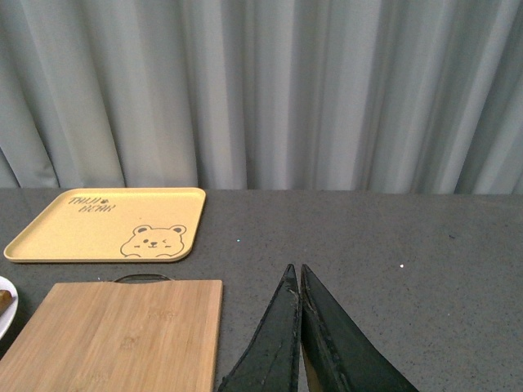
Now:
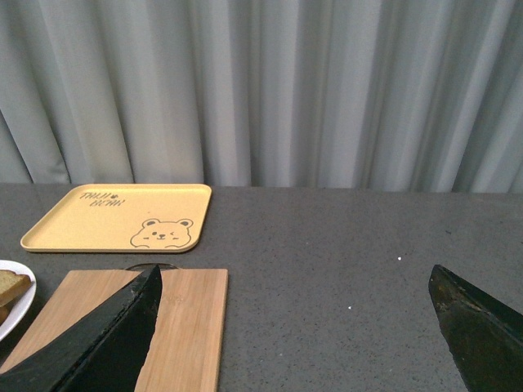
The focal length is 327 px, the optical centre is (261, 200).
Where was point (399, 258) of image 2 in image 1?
[401, 265]
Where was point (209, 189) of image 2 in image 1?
[203, 192]
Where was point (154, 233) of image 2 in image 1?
[146, 240]
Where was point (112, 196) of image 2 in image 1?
[102, 201]
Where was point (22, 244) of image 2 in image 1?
[5, 254]
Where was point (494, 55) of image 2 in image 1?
[499, 51]
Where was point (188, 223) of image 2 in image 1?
[181, 229]
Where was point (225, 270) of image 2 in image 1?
[219, 281]
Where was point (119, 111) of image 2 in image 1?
[108, 112]
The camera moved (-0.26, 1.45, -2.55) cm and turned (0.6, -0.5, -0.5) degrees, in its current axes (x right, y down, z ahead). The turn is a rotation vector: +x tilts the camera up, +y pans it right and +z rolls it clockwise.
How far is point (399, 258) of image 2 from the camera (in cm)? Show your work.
Match in image 1: (401, 265)
Lens distortion: small
Corrected for the turn = (401, 265) rotated by (-0.6, 0.5, 0.5) degrees = (404, 270)
Parallax in y = 270 - 258 = 12 px
Pixels from centre = 270 - 200 = 70 px
Depth = (focal length * move down - pixels from centre * move ahead) / parallax = (327 * 1.45 - 70 * (-2.55)) / 12 = (474.15 - (-178.5)) / 12 = 652.65 / 12 = 54.4 cm
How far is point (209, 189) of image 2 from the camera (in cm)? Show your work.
Match in image 1: (203, 192)
Lens distortion: small
Corrected for the turn = (203, 192) rotated by (-0.6, 0.5, 0.5) degrees = (206, 195)
Parallax in y = 195 - 189 = 6 px, too small to triangulate
Depth by eye ≈ 72.7 cm
